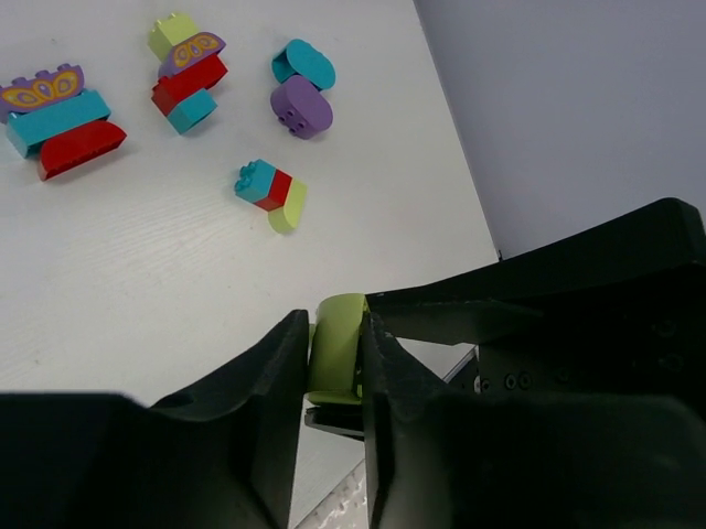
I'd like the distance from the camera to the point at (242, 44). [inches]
Close to 17.0 in.
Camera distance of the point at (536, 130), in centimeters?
I'd say 62.3 cm.
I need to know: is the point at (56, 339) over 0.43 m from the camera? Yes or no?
no
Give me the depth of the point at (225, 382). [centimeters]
I'd say 8.5 cm.
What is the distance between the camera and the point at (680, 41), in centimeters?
It's 47.9 cm away.
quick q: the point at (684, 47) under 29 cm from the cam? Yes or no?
no
